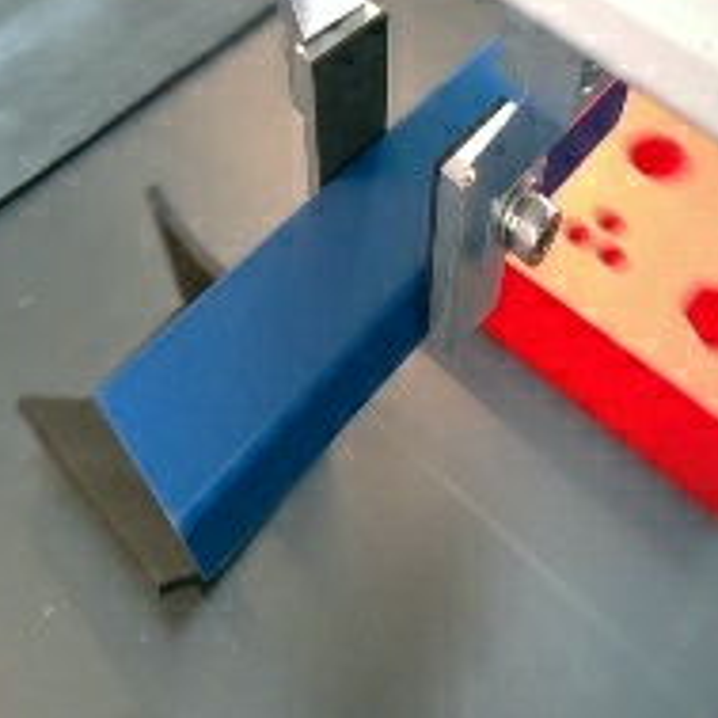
Distance from pixel [716, 218] to pixel [55, 347] in mm?
approx. 391 millimetres
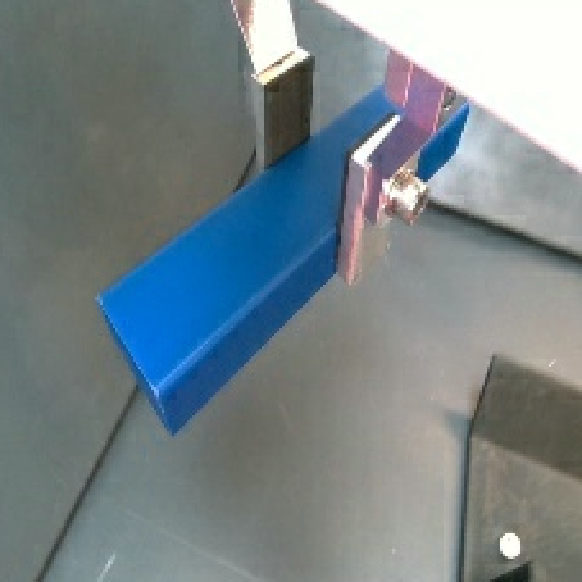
Distance from pixel [188, 239] to pixel [83, 414] in mm?
approx. 138 millimetres
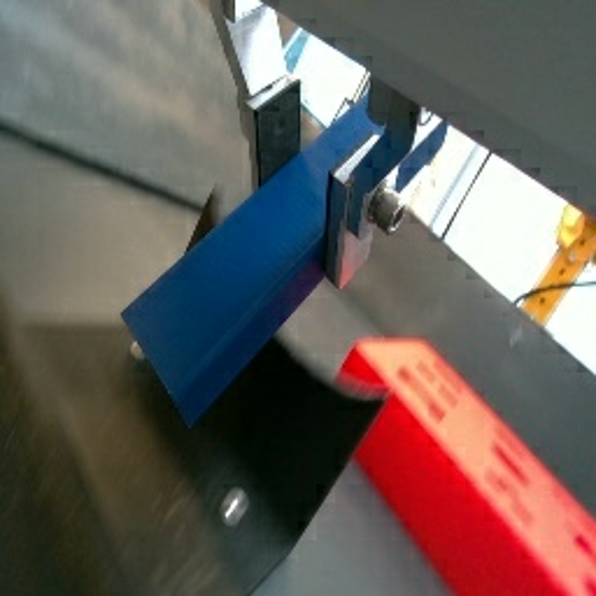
Distance from pixel [171, 373] to pixel [310, 313] in mm?
approx. 329 millimetres
